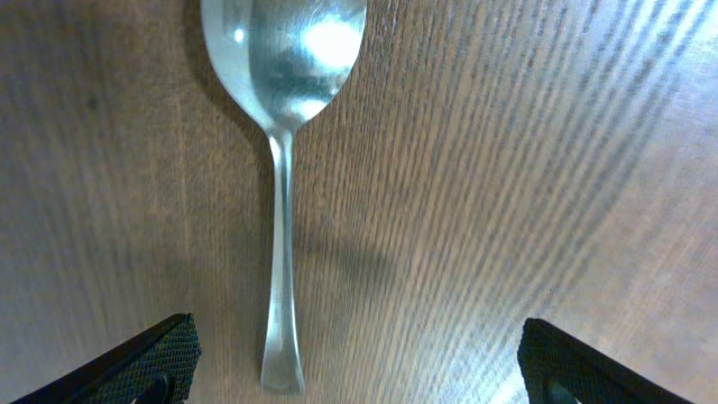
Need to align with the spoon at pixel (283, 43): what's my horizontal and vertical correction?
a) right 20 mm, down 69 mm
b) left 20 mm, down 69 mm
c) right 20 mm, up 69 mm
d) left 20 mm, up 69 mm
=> d
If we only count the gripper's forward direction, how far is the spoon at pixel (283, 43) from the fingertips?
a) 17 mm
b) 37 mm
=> b
